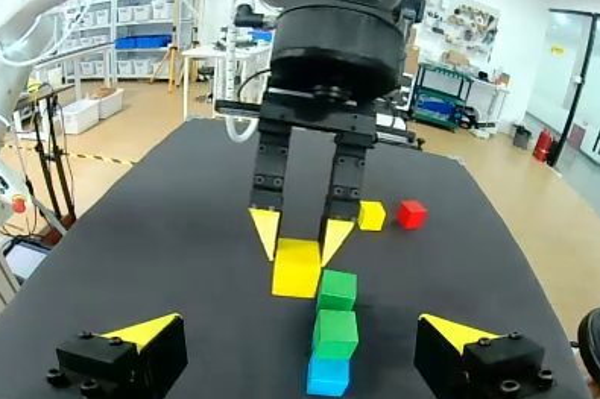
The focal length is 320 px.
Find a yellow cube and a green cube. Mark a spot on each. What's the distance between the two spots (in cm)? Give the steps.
Yellow cube: at (296, 270), depth ≈ 21.5 cm
Green cube: at (334, 336), depth ≈ 22.7 cm
Gap across the image ≈ 6.0 cm
Depth gap = 22.7 - 21.5 = 1.2 cm
Total distance = √(gap across the image² + depth gap²) = √(6.0² + 1.2²) = 6.1 cm
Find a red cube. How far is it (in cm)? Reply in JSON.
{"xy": [412, 214], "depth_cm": 45.6}
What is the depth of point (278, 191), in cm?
21.2
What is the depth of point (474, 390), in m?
0.061
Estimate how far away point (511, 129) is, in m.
4.351
